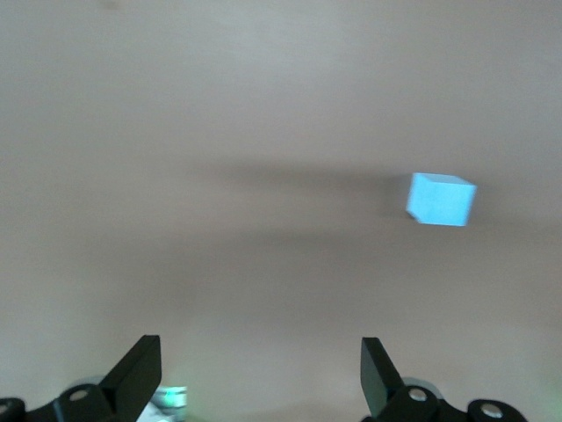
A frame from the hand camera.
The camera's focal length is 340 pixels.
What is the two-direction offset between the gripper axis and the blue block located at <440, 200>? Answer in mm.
right by 221 and up by 56
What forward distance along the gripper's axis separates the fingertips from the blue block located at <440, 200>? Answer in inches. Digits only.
11.8
